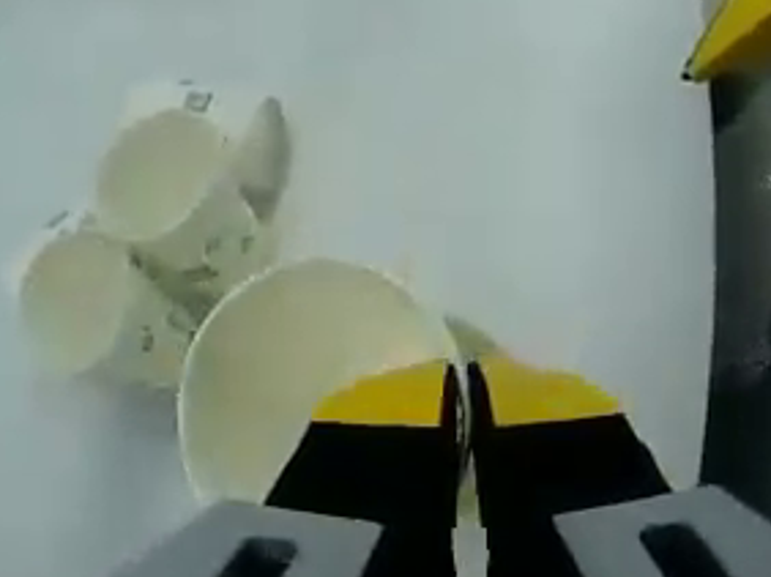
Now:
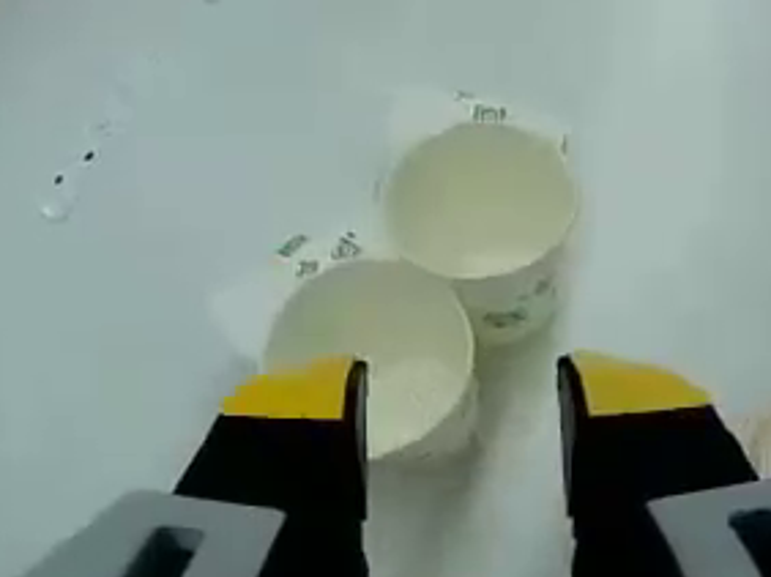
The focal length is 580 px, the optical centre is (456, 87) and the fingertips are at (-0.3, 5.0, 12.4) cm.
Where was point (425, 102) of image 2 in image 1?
[154, 88]
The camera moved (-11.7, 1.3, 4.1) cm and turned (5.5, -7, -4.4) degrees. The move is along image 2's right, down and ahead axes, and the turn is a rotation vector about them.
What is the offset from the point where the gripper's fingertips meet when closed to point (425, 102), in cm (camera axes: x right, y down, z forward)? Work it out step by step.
In image 1: (154, 88)
Lens distortion: too large to triangulate
Depth by eye ~ 27.8 cm
Right of the camera = (x - centre x) * depth / focal length = (425 - 456) * 27.8 / 580 = -1.5 cm
Down from the camera = (y - centre y) * depth / focal length = (102 - 87) * 27.8 / 580 = 0.7 cm
From the fingertips = (right, down, depth) - fingertips = (-1.5, 0.7, 27.8) - (-0.3, 5.0, 12.4) = (-1.2, -4.3, 15.4) cm
Would closing now pinch that exact spot? no
